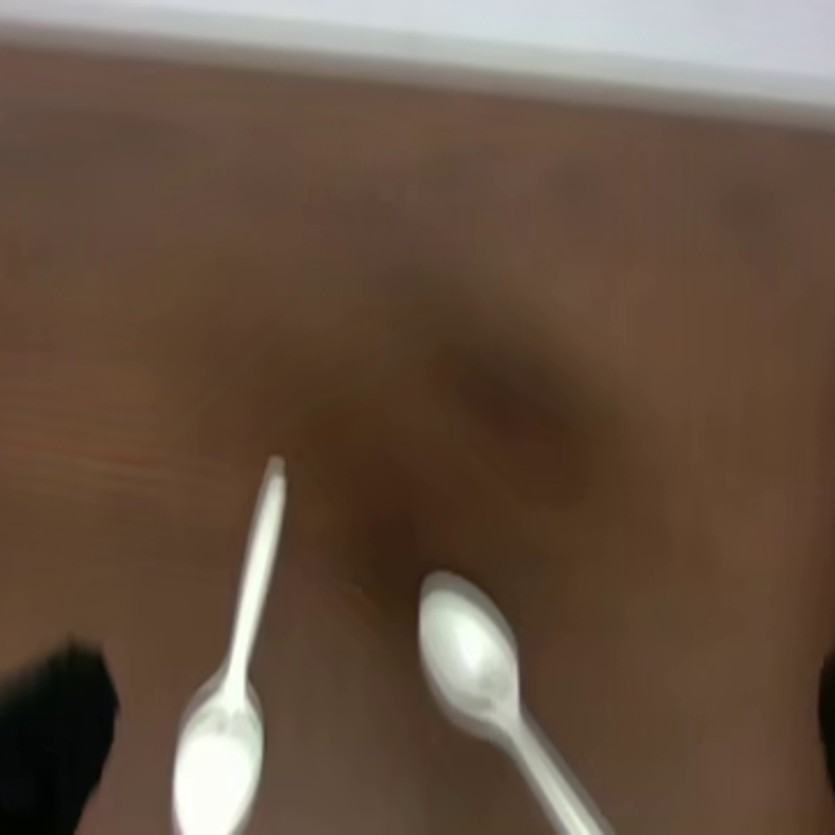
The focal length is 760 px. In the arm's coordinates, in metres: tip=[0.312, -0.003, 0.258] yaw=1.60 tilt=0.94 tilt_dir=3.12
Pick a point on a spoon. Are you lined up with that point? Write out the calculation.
Spoon: at (469, 659)
Spot straight below the gripper: (411, 774)
Error right in the image ≈ 0.025 m
Error up in the image ≈ 0.048 m
Image right, in the arm's axes = (cos(yaw), sin(yaw)) = (cos(1.60), sin(1.60)) = (-0.029, 1.000)
Image up, in the arm's axes = (-sin(yaw), cos(yaw)) = (-1.000, -0.029)
Move = error right × image right + error up × image up = 0.025 × (-0.029, 1.000) + 0.048 × (-1.000, -0.029) = (-0.049, 0.024) m
Goal = tip + move = (0.312, -0.003) + (-0.049, 0.024) = (0.263, 0.021) m
Distance to move = √((-0.049)² + 0.024²) = 0.055 m
Lined up (within 0.02 m)? 0.055 ≥ 0.02, so no
